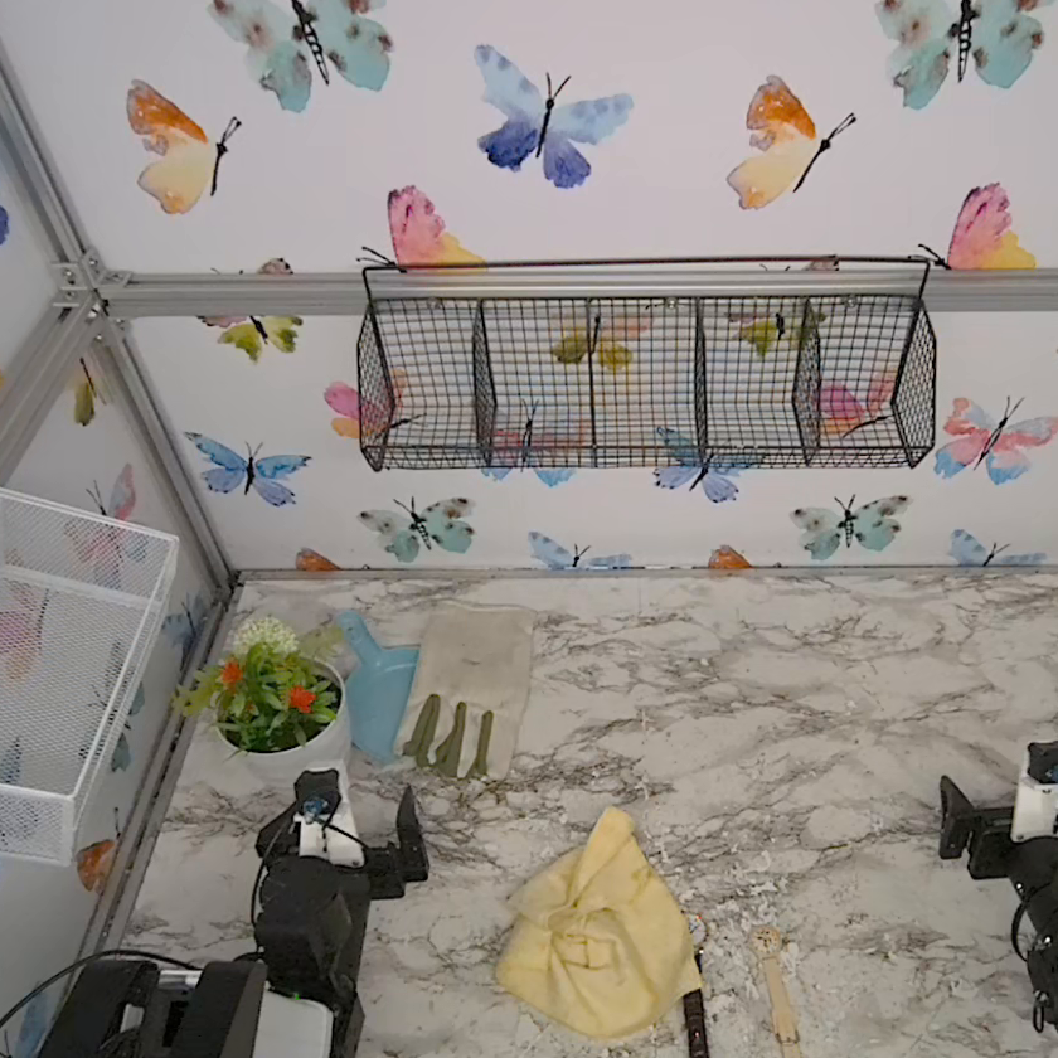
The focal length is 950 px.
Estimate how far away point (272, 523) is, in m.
1.205
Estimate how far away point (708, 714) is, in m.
1.096
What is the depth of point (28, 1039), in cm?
88.8
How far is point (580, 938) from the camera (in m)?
0.907
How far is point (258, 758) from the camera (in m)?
0.936
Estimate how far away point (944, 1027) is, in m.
0.870
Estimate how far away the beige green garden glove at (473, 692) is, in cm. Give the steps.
True size ≈ 11.9 cm
Endpoints: (421, 685), (525, 698)
Size in the image = √((525 − 421)² + (698 − 685)²) = 105 px
Depth = focal length × true size ÷ size in the image = 950 × 11.9 ÷ 105 = 107.7 cm
